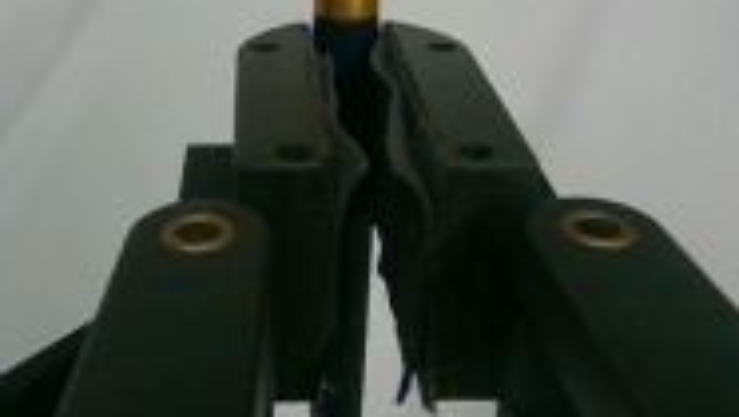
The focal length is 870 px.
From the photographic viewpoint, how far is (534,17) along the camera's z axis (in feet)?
0.81

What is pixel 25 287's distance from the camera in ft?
0.65

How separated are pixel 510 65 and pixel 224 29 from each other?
80mm

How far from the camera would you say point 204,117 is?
21.8 cm

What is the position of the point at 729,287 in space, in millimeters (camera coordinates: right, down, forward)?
(94, 20, 240)

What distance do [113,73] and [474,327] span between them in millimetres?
156

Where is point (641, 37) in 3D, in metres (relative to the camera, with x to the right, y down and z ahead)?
(0.078, -0.050, 0.254)

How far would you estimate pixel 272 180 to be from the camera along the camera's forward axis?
78 mm

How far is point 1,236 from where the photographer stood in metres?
0.20

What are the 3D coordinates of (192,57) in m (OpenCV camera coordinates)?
(-0.047, -0.040, 0.221)

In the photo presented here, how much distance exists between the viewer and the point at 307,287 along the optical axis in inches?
3.34

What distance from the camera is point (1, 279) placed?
196 mm

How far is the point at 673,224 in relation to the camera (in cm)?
24.0

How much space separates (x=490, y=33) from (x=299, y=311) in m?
0.17

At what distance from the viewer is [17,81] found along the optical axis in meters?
0.21
